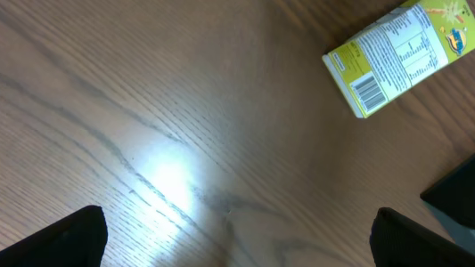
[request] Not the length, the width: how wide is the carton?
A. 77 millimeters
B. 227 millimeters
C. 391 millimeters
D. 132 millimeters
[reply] A
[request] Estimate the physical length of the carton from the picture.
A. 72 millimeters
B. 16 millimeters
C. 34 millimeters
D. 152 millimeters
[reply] D
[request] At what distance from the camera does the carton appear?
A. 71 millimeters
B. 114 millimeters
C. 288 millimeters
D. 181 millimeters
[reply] C
